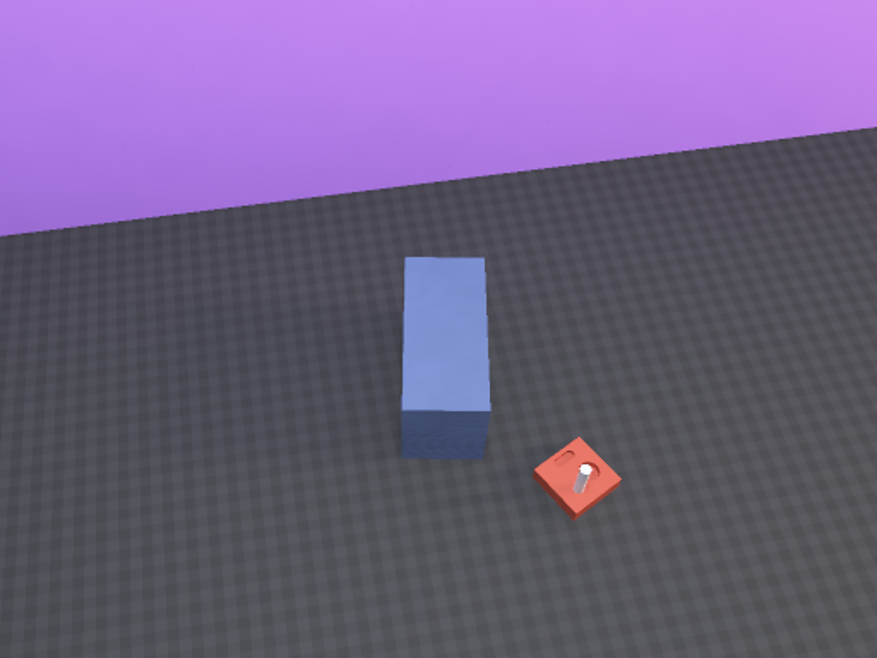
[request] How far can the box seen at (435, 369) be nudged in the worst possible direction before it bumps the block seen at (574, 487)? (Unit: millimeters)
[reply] 63
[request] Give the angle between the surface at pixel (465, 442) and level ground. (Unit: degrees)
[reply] 90
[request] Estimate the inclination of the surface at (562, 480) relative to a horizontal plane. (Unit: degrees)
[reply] 1
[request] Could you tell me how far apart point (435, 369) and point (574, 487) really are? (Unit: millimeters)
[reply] 213
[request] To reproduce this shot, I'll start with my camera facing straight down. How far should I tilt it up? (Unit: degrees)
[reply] 36
